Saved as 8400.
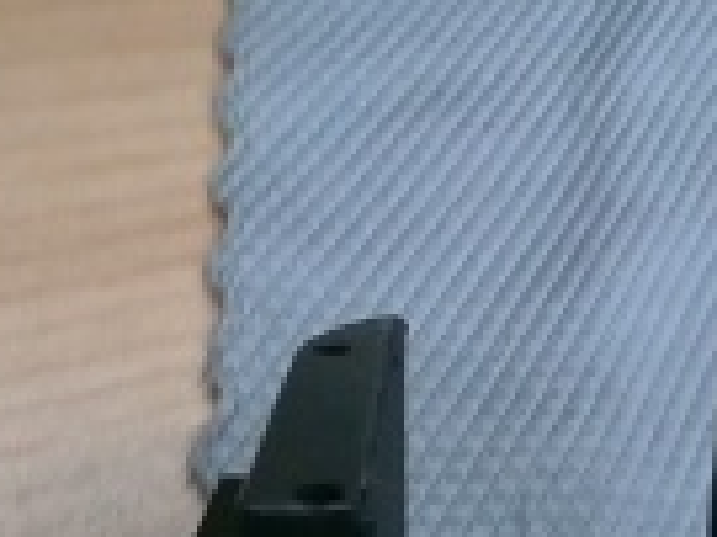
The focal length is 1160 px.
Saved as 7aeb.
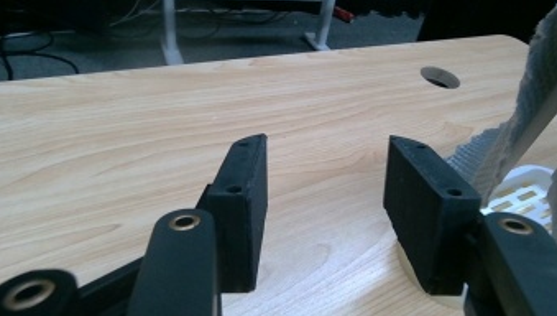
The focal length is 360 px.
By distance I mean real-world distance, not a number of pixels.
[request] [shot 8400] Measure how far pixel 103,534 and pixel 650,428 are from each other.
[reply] 7.4 cm
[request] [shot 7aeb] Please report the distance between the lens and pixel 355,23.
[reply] 216.3 cm
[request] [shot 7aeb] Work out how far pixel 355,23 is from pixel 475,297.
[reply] 230.5 cm
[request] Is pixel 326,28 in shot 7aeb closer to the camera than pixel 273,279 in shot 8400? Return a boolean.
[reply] false
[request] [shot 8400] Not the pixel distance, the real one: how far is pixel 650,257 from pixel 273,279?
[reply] 5.8 cm
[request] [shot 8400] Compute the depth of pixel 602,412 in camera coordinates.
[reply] 15.6 cm
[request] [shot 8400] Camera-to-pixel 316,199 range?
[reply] 16.6 cm
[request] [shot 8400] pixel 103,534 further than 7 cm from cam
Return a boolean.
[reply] true
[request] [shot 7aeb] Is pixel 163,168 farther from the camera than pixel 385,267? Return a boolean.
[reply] true
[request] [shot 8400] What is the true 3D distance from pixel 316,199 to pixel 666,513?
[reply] 6.5 cm
